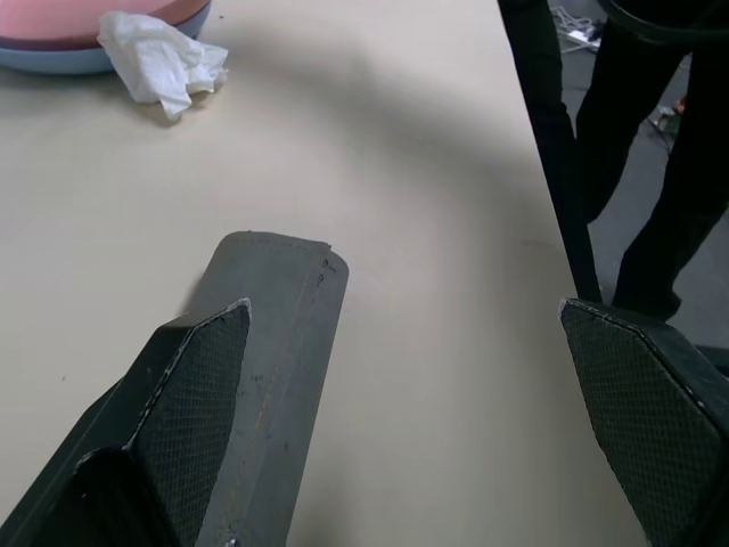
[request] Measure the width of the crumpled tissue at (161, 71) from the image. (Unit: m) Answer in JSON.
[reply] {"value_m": 0.053}
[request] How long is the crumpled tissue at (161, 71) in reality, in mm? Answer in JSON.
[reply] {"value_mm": 76}
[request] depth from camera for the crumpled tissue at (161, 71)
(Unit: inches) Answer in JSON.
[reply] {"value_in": 11.0}
